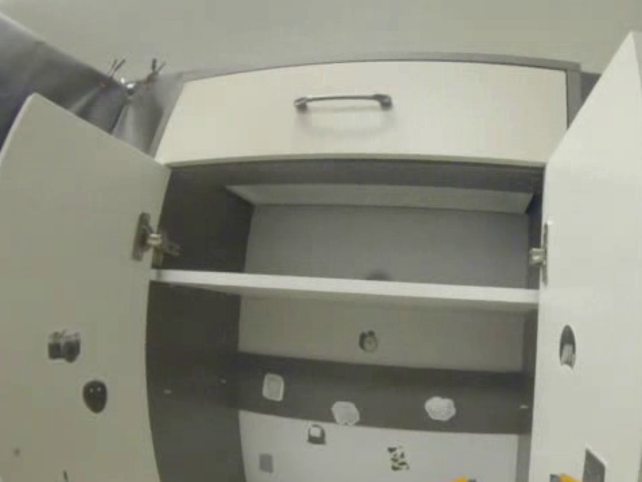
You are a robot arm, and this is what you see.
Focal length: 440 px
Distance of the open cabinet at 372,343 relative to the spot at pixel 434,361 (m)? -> 0.109
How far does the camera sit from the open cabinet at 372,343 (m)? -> 0.700
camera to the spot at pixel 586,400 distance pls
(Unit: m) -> 0.198
